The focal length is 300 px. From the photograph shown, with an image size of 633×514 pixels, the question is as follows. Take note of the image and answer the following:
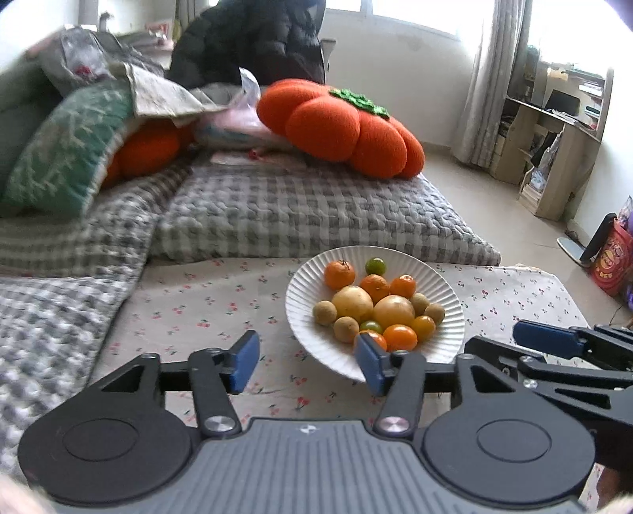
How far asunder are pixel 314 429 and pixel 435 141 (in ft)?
8.721

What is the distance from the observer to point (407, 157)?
1.731 ft

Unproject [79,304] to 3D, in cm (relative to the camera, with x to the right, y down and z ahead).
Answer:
(-28.2, 4.2, 28.4)

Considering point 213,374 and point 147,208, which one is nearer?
point 213,374

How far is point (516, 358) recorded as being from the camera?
12.2cm

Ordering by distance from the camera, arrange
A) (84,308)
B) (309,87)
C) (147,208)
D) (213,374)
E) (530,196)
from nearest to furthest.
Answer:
1. (213,374)
2. (84,308)
3. (147,208)
4. (309,87)
5. (530,196)

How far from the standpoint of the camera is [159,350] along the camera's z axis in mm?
310

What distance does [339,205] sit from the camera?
1.500ft

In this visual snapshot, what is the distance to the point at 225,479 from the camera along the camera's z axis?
0.043m

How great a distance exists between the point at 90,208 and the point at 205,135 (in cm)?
29.5

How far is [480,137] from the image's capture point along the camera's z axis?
1.875m

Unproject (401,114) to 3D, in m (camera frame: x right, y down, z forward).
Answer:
(0.767, -1.274, 2.070)

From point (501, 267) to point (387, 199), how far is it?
25.3 centimetres

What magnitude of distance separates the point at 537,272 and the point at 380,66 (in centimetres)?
208.3

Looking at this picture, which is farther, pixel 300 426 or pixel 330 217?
pixel 330 217

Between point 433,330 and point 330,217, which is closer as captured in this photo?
point 433,330

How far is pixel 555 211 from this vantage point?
148.9cm

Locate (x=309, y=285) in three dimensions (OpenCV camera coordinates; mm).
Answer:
(2, 18, 363)

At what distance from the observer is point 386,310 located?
1.065ft

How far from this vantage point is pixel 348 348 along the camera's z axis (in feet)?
1.009

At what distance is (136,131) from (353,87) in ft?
6.578

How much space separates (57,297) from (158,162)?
354mm

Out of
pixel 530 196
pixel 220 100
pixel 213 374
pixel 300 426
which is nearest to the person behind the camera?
pixel 300 426
